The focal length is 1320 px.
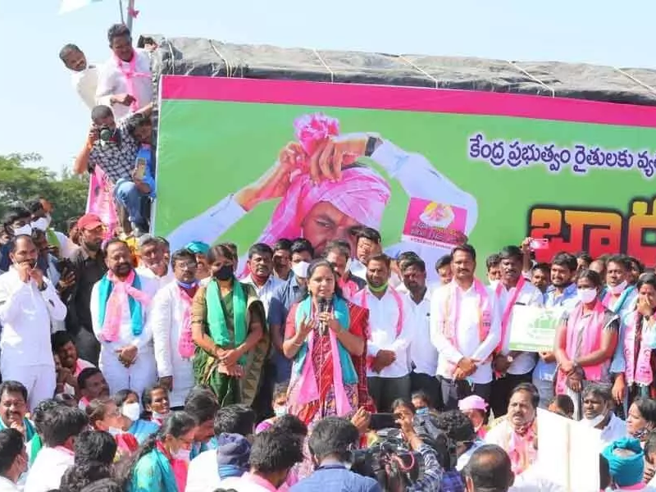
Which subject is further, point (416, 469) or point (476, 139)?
point (476, 139)

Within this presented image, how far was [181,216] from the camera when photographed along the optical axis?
11.0 metres

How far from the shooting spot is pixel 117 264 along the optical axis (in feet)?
32.1

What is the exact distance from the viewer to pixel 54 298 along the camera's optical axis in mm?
9585

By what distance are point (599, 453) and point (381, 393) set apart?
3.50 m

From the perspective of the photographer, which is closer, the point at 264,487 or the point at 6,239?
the point at 264,487

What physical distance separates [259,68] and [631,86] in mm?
3559

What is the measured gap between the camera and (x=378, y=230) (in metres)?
11.4

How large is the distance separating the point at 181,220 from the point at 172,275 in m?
0.84

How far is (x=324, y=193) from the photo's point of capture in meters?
11.3

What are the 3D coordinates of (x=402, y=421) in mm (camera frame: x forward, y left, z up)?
(7752, -437, -1030)

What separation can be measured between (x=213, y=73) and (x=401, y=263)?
7.58 ft

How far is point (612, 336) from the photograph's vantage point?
1010 cm

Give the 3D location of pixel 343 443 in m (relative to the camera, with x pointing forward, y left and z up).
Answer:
(6.04, -0.07, -0.90)

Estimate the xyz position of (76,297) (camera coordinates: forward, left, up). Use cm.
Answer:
(1031, 197, -40)

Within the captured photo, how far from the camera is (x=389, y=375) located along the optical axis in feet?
32.8

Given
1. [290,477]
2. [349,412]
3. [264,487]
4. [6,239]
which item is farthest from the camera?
[6,239]

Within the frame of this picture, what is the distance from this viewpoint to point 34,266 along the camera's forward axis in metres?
9.53

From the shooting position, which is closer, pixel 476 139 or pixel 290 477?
pixel 290 477

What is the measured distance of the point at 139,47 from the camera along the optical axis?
12.0 meters

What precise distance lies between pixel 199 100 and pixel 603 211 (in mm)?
3794

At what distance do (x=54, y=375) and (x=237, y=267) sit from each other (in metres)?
2.01

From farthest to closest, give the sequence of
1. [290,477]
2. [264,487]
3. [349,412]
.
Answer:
[349,412] → [290,477] → [264,487]
